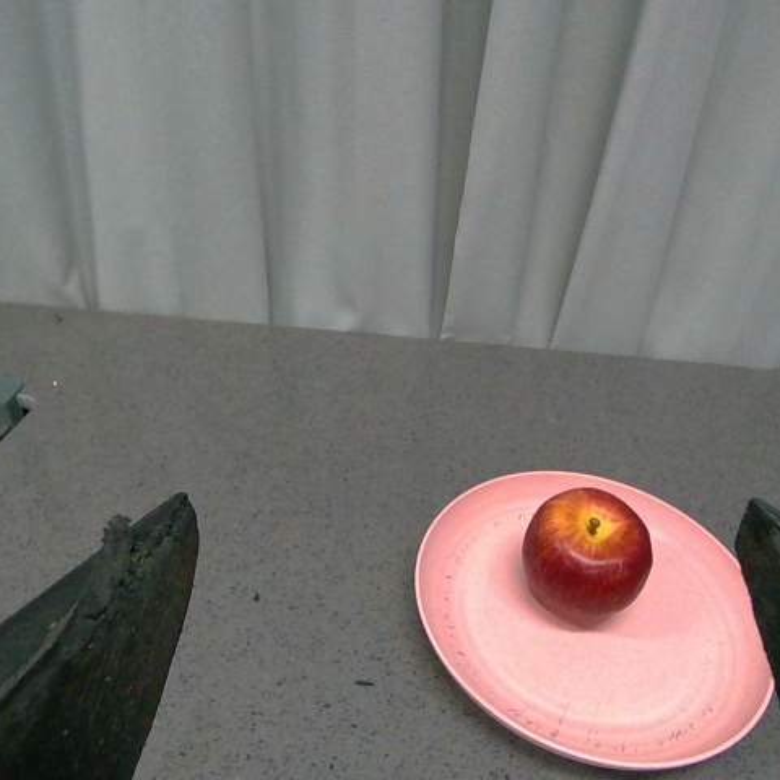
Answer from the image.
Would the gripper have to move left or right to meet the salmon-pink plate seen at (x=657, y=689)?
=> right
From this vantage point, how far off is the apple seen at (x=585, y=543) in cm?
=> approx. 39.4 centimeters
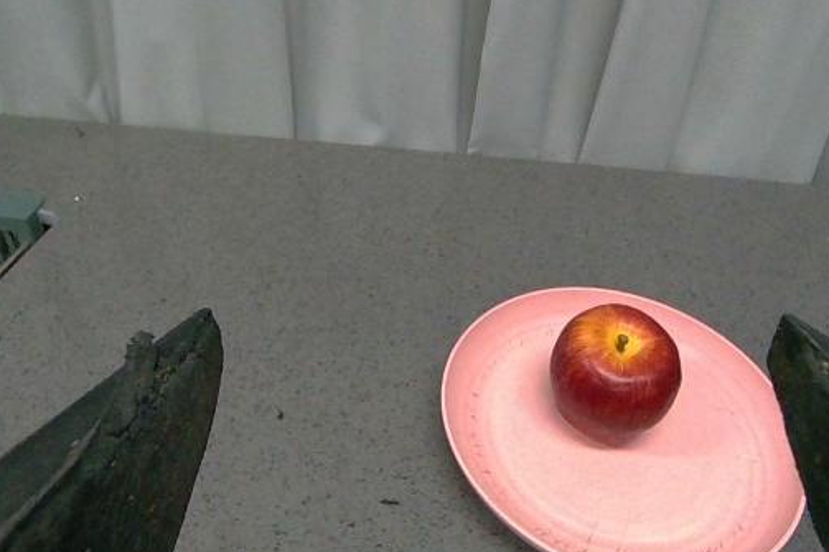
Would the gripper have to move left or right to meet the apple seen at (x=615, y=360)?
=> right
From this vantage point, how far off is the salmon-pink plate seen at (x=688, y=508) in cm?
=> approx. 38.6 centimeters
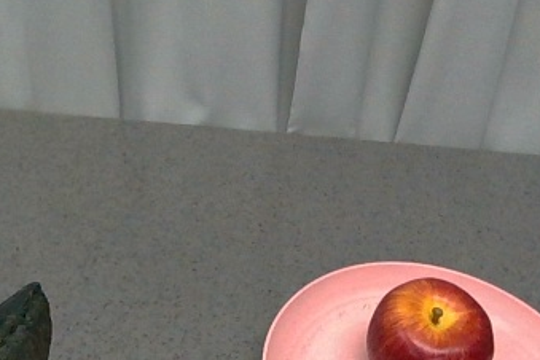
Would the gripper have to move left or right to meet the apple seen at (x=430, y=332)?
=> right
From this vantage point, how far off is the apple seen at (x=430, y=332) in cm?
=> approx. 39.5 centimeters
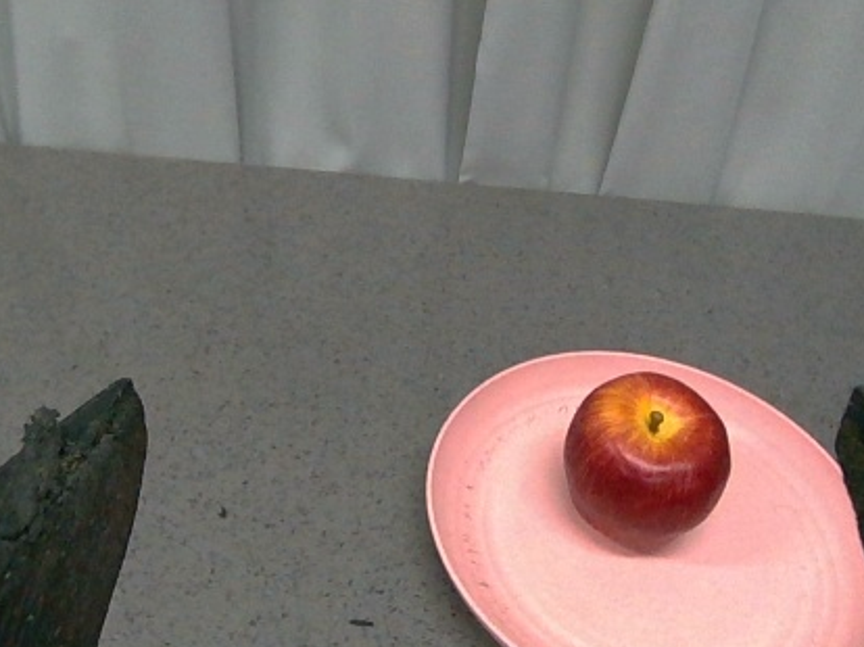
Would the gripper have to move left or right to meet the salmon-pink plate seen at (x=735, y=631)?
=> right
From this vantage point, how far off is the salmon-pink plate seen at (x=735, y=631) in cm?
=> approx. 38.8 centimeters
